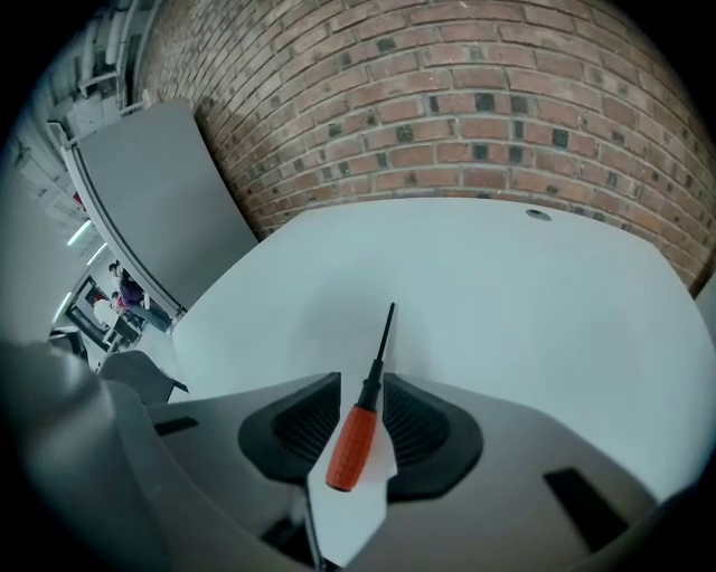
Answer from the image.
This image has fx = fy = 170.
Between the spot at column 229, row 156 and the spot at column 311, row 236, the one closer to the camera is the spot at column 311, row 236.
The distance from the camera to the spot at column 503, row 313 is 14.7 centimeters.
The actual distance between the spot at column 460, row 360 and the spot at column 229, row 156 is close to 105.3 centimeters.
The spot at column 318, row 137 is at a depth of 39.5 centimeters.
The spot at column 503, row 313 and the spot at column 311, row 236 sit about 41.7 centimeters from each other.
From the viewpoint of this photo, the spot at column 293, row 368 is 16.8 centimeters away.
